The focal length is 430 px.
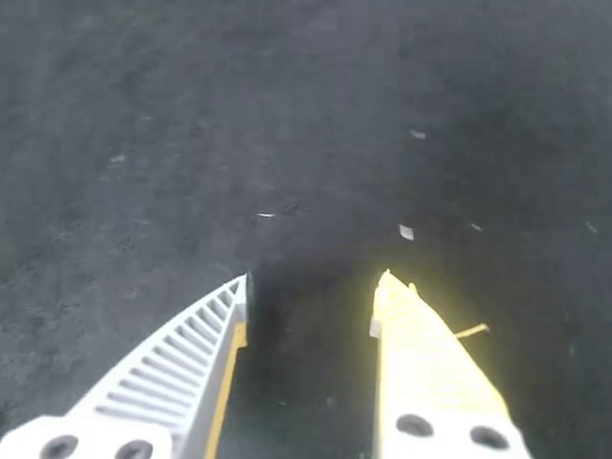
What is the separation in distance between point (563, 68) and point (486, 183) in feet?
0.147

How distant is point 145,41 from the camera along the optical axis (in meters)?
0.130

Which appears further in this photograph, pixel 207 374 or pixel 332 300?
pixel 332 300

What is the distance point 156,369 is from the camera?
0.290 ft

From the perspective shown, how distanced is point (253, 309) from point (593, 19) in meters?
0.142

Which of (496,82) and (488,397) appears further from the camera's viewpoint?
(496,82)

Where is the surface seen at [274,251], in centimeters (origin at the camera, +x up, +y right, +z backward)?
(-0.8, -0.6, -13.0)

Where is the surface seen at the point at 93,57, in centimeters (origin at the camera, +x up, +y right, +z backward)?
(4.9, -5.9, -12.8)

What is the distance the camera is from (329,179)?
5.18 inches

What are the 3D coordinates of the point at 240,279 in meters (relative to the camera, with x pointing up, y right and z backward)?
(-0.016, -0.015, -0.121)

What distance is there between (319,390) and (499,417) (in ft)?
0.205

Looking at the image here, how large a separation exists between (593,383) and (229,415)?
4.39 inches

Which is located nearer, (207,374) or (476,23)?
(207,374)

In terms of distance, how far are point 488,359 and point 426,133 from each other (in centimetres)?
7.1

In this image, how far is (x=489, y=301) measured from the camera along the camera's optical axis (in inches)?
5.24

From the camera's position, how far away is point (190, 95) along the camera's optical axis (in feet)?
0.426

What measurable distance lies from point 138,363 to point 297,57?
0.096 m

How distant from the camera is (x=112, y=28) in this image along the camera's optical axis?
129 mm

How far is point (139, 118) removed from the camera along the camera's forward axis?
12.9cm

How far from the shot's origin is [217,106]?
130 millimetres

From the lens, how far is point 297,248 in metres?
0.130
